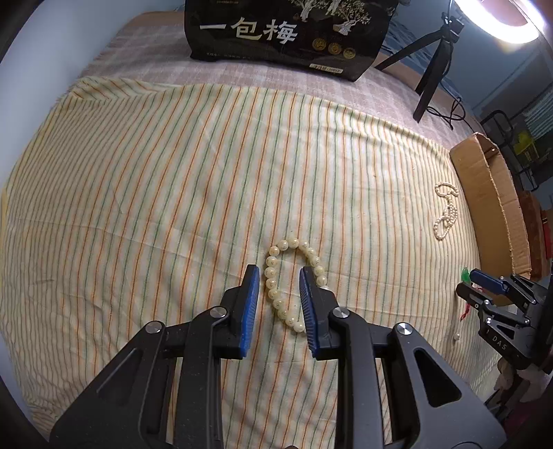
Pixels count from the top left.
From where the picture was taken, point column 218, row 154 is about 6.3 in away.
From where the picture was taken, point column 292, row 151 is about 7.0 in away.
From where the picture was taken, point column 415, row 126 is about 9.8 in away.
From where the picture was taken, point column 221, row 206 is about 5.9 in away.
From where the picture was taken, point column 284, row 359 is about 5.0 in away.
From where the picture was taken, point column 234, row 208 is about 6.0 in away.
